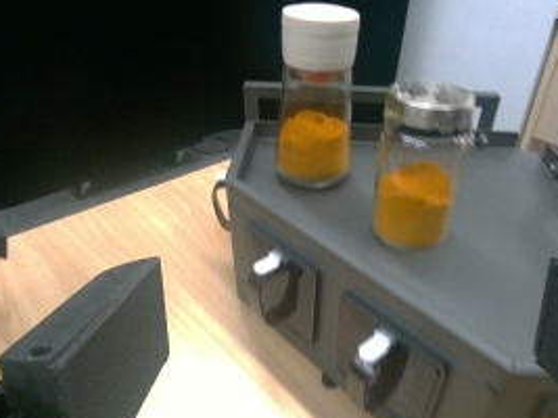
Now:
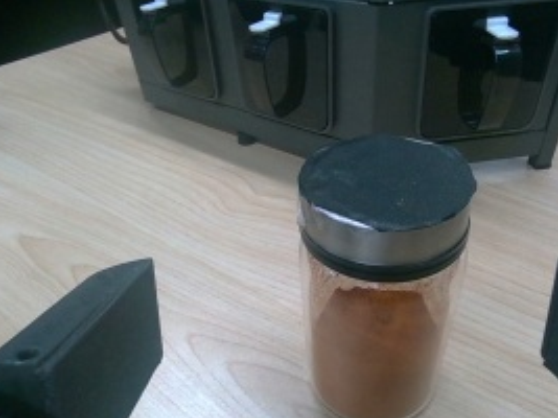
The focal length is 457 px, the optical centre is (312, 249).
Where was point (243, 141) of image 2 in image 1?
[326, 382]
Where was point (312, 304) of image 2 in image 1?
out of view
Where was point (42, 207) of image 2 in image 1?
out of view
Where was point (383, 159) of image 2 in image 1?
out of view
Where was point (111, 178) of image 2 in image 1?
[190, 411]
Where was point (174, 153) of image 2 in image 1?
[256, 382]
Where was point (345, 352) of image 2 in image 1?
out of view
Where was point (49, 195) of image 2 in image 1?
hidden
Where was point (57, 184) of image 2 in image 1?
hidden
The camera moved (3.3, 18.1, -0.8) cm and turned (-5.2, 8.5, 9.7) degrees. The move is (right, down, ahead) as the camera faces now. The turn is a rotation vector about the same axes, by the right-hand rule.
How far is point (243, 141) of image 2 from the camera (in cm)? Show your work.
Same point in image 1: (326, 382)
Lens distortion: small
Without the rotation = (326, 382) rotated by (5.2, -8.5, -9.7) degrees = (277, 340)
Parallax in y = 340 − 141 = 199 px
Pixels from centre = 340 − 249 = 91 px
Depth = (focal length × move down − pixels from centre × move ahead) ÷ parallax = (457 × 18.1 − 91 × (-0.8)) ÷ 199 = (8271.7 − (-72.8)) ÷ 199 = 8344.5 ÷ 199 = 41.9 cm
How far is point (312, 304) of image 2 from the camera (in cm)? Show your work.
Same point in image 1: out of view, so can't triangulate
Depth by eye ≈ 17.7 cm
